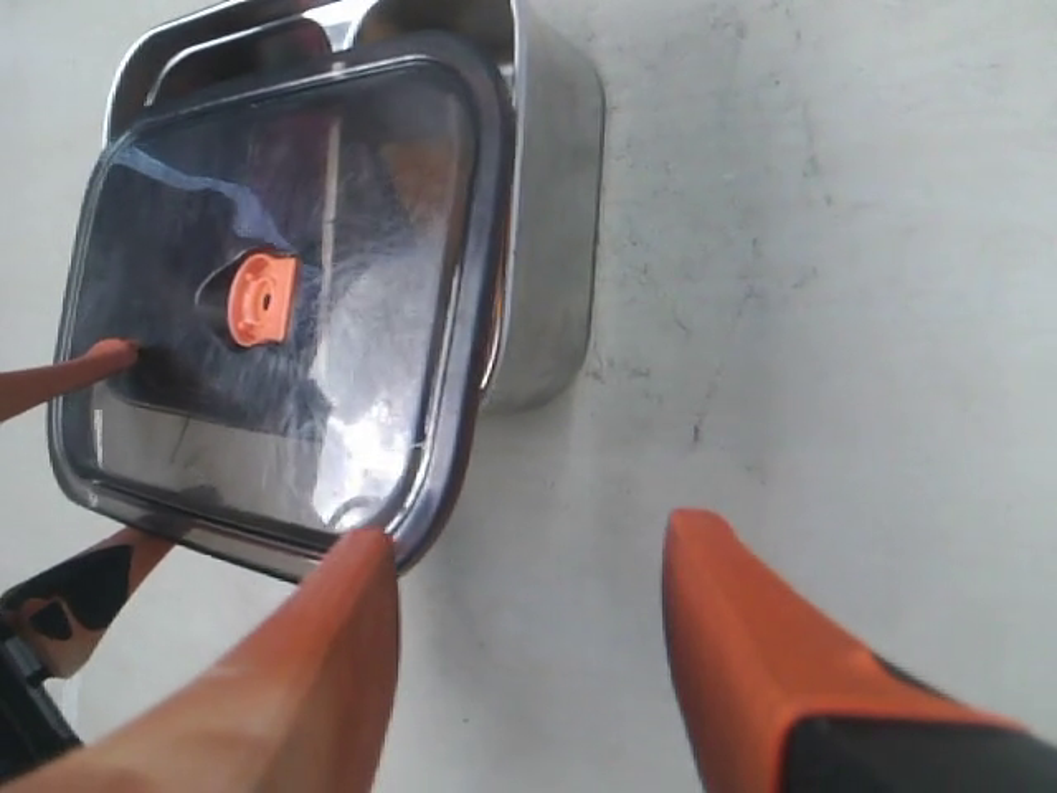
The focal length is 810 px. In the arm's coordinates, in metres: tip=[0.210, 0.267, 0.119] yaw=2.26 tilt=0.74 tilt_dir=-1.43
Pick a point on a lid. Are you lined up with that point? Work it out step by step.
Lid: pixel (331, 250)
Where the gripper would land if it went straight down: (820, 491)
Gap right in the image ~ -0.114 m
Gap up in the image ~ 0.065 m
Image right, in the arm's axes = (cos(yaw), sin(yaw)) = (cos(2.26), sin(2.26)) = (-0.636, 0.772)
Image up, in the arm's axes = (-sin(yaw), cos(yaw)) = (-0.772, -0.636)
Move = gap right * image right + gap up * image up = -0.114 * (-0.636, 0.772) + 0.065 * (-0.772, -0.636) = (0.022, -0.129) m
Target = tip + move = (0.210, 0.267) + (0.022, -0.129) = (0.232, 0.138) m
Length of the move = sqrt(0.022**2 + (-0.129)**2) = 0.131 m
Lined up (within 0.02 m)? 0.131 >= 0.02, so no
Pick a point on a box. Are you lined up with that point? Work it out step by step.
Box: pixel (552, 213)
Where the gripper would land if it went straight down: (820, 491)
Gap right in the image ~ -0.073 m
Gap up in the image ~ 0.080 m
Image right, in the arm's axes = (cos(yaw), sin(yaw)) = (cos(2.26), sin(2.26)) = (-0.636, 0.772)
Image up, in the arm's axes = (-sin(yaw), cos(yaw)) = (-0.772, -0.636)
Move = gap right * image right + gap up * image up = -0.073 * (-0.636, 0.772) + 0.080 * (-0.772, -0.636) = (-0.015, -0.107) m
Target = tip + move = (0.210, 0.267) + (-0.015, -0.107) = (0.195, 0.160) m
Length of the move = sqrt((-0.015)**2 + (-0.107)**2) = 0.108 m
Lined up (within 0.02 m)? 0.108 >= 0.02, so no
